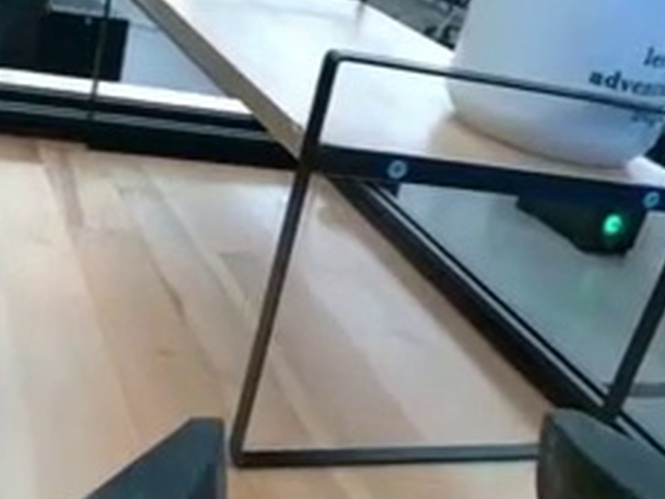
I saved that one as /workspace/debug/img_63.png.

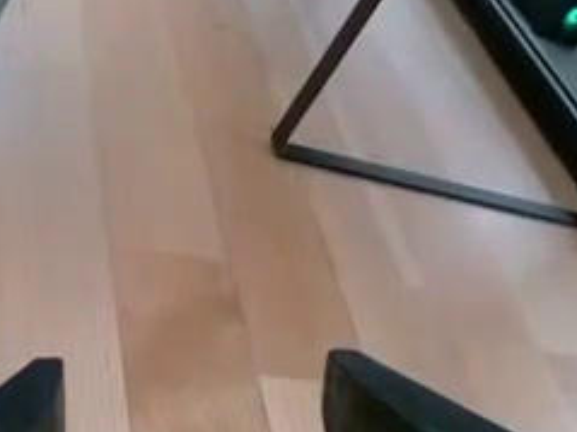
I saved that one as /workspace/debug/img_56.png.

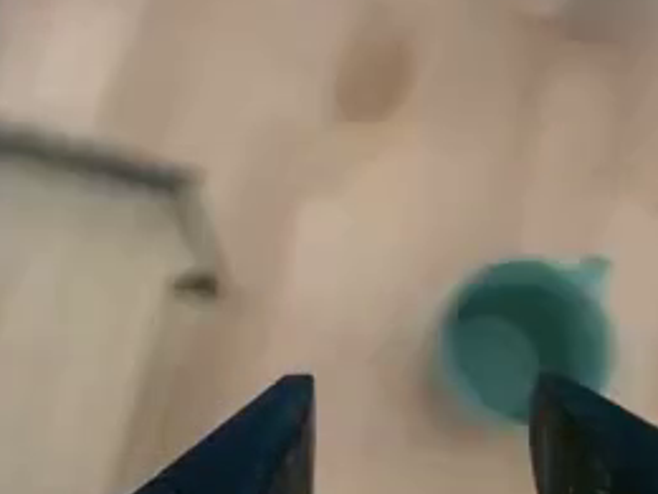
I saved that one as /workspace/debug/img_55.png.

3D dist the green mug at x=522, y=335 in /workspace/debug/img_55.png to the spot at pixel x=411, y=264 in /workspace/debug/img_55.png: 0.082 m
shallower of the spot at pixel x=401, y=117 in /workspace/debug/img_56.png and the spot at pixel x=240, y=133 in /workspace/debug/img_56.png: the spot at pixel x=240, y=133 in /workspace/debug/img_56.png
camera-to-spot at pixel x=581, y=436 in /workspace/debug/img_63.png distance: 0.096 m
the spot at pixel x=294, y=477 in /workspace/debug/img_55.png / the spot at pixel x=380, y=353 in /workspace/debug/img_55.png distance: 0.422 m
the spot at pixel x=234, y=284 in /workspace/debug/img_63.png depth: 0.552 m
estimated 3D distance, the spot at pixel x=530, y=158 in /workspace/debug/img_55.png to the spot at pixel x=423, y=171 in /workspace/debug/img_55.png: 0.074 m
